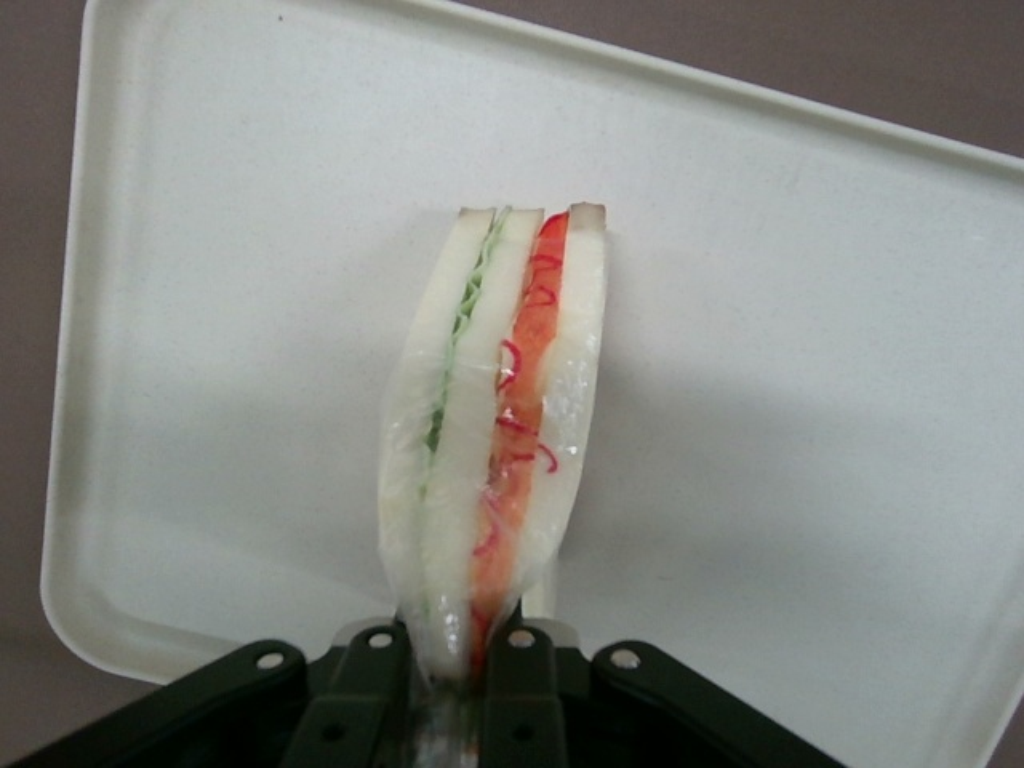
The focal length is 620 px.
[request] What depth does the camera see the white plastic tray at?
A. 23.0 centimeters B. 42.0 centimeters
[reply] A. 23.0 centimeters
